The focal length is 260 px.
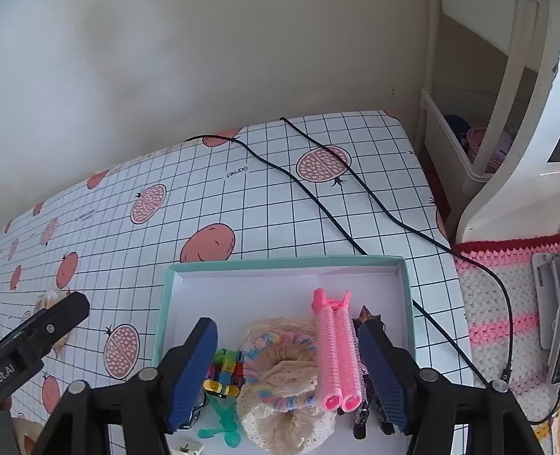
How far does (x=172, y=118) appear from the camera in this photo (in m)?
0.449

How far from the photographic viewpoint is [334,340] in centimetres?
15.8

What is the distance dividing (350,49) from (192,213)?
345 millimetres

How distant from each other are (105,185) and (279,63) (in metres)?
0.378

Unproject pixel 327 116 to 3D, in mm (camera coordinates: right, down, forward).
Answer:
(70, -169, 368)

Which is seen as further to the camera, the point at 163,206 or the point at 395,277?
the point at 163,206

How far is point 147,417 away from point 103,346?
29.1 centimetres

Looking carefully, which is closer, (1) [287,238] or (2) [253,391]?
(2) [253,391]

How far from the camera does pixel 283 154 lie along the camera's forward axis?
13.52 inches

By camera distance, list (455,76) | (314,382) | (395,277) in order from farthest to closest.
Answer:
(455,76), (395,277), (314,382)

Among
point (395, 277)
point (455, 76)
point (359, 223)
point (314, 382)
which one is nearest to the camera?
point (314, 382)

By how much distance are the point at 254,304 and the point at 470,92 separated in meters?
0.487

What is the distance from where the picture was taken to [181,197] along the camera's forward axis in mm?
344

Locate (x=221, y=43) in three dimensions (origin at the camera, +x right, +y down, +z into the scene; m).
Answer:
(-0.092, -0.292, 0.333)

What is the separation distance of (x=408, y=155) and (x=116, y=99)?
1.665 feet

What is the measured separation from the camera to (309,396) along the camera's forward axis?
0.138 m

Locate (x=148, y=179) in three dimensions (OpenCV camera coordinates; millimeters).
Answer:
(-213, -81, 387)

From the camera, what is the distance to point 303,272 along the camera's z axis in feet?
0.790

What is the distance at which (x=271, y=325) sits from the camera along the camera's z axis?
20.4 centimetres

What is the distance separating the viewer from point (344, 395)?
12.1 cm

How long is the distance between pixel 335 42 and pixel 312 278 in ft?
1.161

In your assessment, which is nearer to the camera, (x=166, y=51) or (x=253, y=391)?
(x=253, y=391)

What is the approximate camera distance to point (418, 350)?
0.189 meters
